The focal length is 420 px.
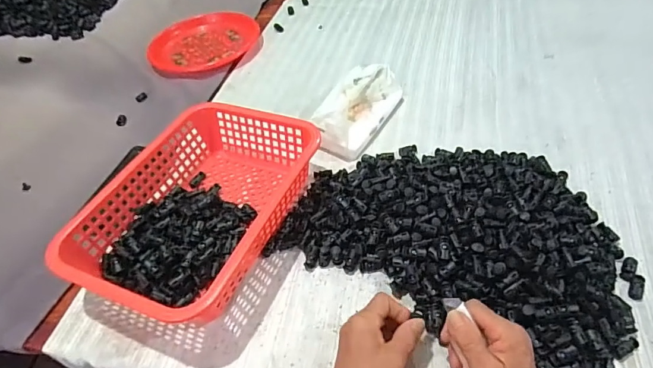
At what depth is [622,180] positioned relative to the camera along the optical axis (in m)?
0.524

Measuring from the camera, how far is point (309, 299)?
475 mm

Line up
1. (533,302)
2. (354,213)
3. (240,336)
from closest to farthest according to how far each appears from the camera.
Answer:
(533,302)
(240,336)
(354,213)

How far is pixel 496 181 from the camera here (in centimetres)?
50.8

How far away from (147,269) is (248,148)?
218mm

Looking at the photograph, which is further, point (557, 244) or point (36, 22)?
point (36, 22)

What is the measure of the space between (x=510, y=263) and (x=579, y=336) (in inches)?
3.62

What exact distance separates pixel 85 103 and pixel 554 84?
31.93 inches

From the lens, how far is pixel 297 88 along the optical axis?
741 mm

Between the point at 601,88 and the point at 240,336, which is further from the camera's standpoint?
the point at 601,88

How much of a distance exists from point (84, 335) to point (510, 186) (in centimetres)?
51.9

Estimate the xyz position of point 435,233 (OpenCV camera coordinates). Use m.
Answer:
(0.125, 0.056, 0.469)

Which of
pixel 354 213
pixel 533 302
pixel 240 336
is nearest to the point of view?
pixel 533 302

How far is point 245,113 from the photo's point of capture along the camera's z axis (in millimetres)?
593

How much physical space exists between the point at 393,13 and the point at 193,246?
0.641 metres

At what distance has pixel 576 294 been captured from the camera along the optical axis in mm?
417

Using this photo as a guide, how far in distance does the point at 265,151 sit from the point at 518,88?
0.416m

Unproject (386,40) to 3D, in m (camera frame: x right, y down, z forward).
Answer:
(0.119, -0.282, 0.815)

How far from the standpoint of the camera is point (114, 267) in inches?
19.81

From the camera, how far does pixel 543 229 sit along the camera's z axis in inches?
17.64

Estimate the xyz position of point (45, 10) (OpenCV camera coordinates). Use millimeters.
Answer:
(-636, -395, 989)

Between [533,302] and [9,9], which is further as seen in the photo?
[9,9]

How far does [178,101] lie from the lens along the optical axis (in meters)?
0.760
